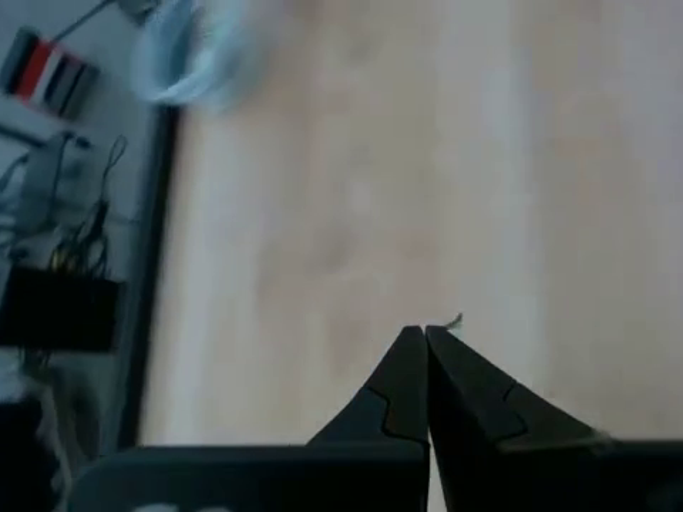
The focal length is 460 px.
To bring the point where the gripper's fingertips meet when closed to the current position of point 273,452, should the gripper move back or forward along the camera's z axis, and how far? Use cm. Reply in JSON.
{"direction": "back", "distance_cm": 7.3}

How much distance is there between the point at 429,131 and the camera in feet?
0.885

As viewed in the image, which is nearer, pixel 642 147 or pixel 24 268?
pixel 642 147

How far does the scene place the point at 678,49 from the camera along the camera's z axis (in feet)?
0.647

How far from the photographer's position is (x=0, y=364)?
2113 millimetres

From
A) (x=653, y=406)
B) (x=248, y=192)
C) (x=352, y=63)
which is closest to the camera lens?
(x=653, y=406)

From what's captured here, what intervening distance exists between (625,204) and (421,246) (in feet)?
0.334

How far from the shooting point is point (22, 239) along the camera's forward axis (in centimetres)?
259.3

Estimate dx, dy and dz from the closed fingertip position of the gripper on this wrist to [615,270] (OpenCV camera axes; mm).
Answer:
(101, -14, 83)

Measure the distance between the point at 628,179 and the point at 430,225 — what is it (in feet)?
0.325

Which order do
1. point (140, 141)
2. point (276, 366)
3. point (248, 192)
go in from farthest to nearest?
point (140, 141), point (248, 192), point (276, 366)

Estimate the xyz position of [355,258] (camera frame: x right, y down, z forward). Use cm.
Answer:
(0.9, 0.1, 28.0)

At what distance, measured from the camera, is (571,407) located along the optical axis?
0.189 metres

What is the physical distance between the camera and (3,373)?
2.084m

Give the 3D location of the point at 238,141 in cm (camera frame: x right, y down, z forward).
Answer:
(-8.2, -9.2, 37.9)

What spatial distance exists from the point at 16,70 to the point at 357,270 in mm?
2918

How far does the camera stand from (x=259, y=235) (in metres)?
0.336

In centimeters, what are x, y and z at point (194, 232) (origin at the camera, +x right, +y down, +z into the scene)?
(-11.8, -1.9, 38.4)

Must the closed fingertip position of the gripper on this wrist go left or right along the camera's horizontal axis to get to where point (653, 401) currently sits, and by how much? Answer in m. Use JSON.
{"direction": "right", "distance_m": 0.105}

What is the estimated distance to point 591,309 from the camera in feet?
0.636

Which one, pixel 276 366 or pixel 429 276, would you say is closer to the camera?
pixel 429 276

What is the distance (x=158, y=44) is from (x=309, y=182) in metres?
0.199

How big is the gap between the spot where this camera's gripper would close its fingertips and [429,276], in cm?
14.1

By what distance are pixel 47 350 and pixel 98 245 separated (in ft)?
3.192

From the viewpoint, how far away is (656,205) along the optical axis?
18.8 cm

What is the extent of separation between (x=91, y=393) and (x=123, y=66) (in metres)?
1.717

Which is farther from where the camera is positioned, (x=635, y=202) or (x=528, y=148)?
(x=528, y=148)
